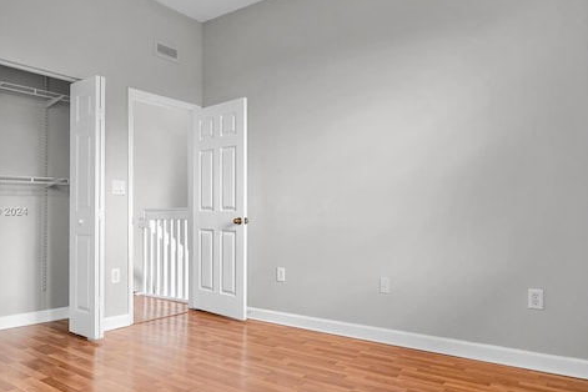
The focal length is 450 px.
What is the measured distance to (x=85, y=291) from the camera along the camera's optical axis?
352 centimetres

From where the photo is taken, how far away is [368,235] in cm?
367

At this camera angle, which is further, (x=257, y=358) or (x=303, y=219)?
(x=303, y=219)

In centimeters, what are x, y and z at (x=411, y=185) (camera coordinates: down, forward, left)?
(-8, 347, -89)

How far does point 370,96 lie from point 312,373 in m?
2.20

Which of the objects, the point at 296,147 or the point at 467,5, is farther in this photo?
the point at 296,147

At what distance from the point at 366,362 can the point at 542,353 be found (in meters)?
1.11

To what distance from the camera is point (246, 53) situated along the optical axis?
4.53 m

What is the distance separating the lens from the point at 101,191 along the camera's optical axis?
3515 mm

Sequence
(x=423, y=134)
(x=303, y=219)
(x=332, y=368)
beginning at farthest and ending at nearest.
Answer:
(x=303, y=219) > (x=423, y=134) > (x=332, y=368)

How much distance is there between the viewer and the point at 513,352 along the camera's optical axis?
3.01 m

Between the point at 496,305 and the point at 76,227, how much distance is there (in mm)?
3307

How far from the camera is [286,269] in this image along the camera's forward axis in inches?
163

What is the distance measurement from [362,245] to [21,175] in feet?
10.4

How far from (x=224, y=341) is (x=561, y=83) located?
297 cm

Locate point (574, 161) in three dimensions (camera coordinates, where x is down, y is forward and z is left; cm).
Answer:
(-21, 290, -174)

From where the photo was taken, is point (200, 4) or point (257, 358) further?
point (200, 4)

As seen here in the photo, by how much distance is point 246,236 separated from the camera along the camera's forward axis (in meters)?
4.26

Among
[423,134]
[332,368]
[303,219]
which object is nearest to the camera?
[332,368]

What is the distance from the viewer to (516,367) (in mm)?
2983

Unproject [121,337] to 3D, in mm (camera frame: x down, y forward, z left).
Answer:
(1168, 3551, 1421)

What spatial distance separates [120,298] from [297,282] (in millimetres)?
1624

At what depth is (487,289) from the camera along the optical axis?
10.2 ft
